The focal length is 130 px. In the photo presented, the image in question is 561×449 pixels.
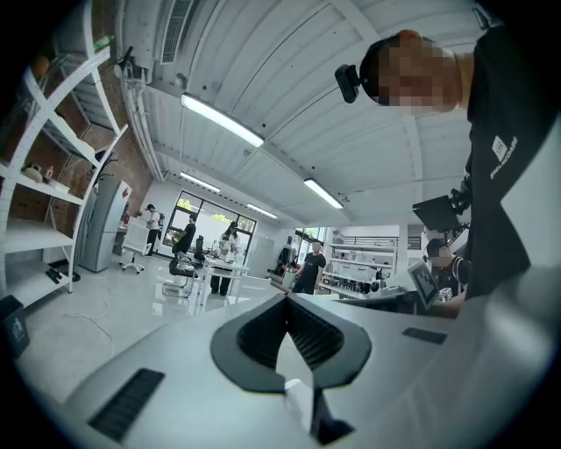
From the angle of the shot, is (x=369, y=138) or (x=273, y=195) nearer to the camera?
(x=369, y=138)

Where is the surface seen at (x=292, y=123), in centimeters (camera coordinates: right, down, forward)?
(12.1, -143.7, 153.8)

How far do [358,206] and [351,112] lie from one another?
2339 mm

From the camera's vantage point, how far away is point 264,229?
5.502 meters

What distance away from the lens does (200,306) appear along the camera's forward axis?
5.724ft

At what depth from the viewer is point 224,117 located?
1220 millimetres

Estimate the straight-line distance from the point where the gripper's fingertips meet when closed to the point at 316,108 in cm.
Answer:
192.5

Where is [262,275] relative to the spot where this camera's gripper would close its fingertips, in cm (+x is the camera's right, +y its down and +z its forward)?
(-87.3, 193.4, 513.8)

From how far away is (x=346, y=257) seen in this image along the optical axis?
3.359 meters

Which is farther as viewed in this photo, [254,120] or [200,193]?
[200,193]

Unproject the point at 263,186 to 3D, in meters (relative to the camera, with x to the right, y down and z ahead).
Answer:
(-0.538, -1.109, 3.430)

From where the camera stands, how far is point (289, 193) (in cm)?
348.3

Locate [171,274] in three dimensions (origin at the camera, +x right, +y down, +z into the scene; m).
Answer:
(-1.808, 0.748, 1.695)

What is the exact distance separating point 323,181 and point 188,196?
4832 mm

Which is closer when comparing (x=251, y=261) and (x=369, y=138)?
(x=369, y=138)

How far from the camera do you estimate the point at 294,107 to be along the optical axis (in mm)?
1315

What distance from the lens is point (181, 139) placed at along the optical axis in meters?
2.052

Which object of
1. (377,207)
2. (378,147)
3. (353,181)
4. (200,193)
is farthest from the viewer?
(200,193)

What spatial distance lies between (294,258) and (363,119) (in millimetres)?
4855

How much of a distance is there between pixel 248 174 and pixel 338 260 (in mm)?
3216

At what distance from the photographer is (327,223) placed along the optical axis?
4.390 metres

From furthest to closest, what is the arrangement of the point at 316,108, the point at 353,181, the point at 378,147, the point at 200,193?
the point at 200,193 > the point at 353,181 > the point at 378,147 > the point at 316,108

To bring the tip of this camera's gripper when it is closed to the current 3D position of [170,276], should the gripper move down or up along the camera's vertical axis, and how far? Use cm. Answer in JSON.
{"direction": "down", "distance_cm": 105.8}

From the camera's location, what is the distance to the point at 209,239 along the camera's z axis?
4.783 m

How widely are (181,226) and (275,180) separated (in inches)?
158.38

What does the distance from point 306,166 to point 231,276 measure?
2.463m

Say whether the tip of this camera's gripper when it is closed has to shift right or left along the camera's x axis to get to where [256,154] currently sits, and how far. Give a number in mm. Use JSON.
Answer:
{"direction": "left", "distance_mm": 530}
